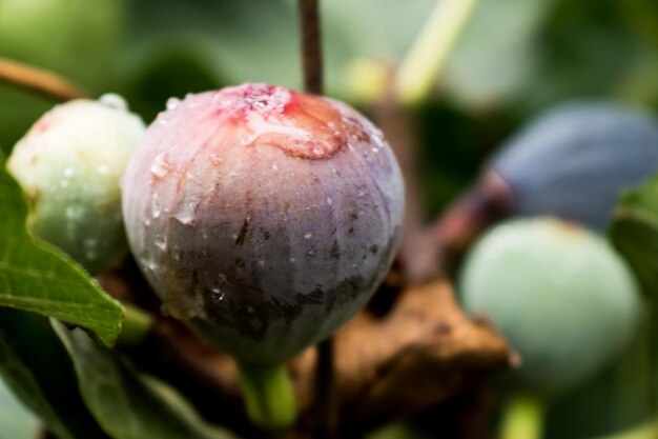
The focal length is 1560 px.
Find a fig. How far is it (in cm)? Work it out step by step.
Location: (262, 216)
Opposite edges: (161, 115), (353, 314)
Span in the image = sqrt((353 - 161)**2 + (314 - 115)**2) = 277 px
Real span ~ 4.3 cm
Distance from the camera = focal length * real span / span in the image = 1560 * 4.3 / 277 = 24.2 cm
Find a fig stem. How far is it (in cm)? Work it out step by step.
Location: (268, 396)
Opposite edges: (252, 366), (285, 427)
Span in the image = sqrt((285 - 252)**2 + (427 - 366)**2) = 69 px
Real span ~ 1.2 cm
Distance from the camera = focal length * real span / span in the image = 1560 * 1.2 / 69 = 27.1 cm
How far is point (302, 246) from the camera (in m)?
0.24
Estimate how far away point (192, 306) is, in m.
0.25
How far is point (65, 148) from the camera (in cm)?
26.3
